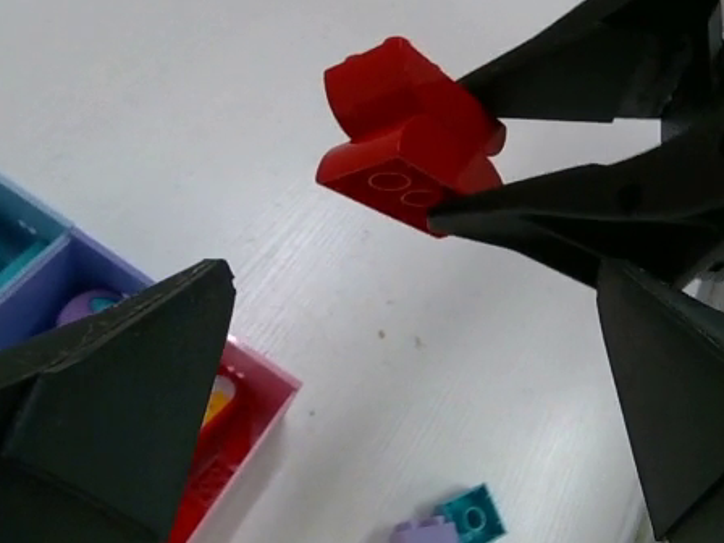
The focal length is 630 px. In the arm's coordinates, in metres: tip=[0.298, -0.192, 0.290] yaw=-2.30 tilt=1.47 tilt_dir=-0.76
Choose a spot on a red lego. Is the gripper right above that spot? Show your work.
Red lego: at (424, 138)
Where the gripper would land: (286, 475)
Error right in the picture ≈ 0.006 m
Error up in the picture ≈ 0.049 m
Picture right, in the arm's axes = (cos(yaw), sin(yaw)) = (cos(-2.30), sin(-2.30)) = (-0.666, -0.746)
Picture up, in the arm's axes = (-sin(yaw), cos(yaw)) = (0.746, -0.666)
Move = error right × picture right + error up × picture up = 0.006 × (-0.666, -0.746) + 0.049 × (0.746, -0.666) = (0.033, -0.037) m
Target = tip + move = (0.298, -0.192) + (0.033, -0.037) = (0.331, -0.229) m
Distance to move = √(0.033² + (-0.037)²) = 0.050 m
Lined up (within 0.02 m)? 0.050 ≥ 0.02, so no
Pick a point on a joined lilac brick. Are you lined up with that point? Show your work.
Joined lilac brick: at (427, 542)
Where the gripper would land: (286, 475)
Error right in the picture ≈ 0.080 m
Error up in the picture ≈ -0.036 m
Picture right, in the arm's axes = (cos(yaw), sin(yaw)) = (cos(-2.30), sin(-2.30)) = (-0.666, -0.746)
Picture up, in the arm's axes = (-sin(yaw), cos(yaw)) = (0.746, -0.666)
Move = error right × picture right + error up × picture up = 0.080 × (-0.666, -0.746) + (-0.036) × (0.746, -0.666) = (-0.080, -0.036) m
Target = tip + move = (0.298, -0.192) + (-0.080, -0.036) = (0.218, -0.228) m
Distance to move = √((-0.080)² + (-0.036)²) = 0.088 m
Lined up (within 0.02 m)? 0.088 ≥ 0.02, so no
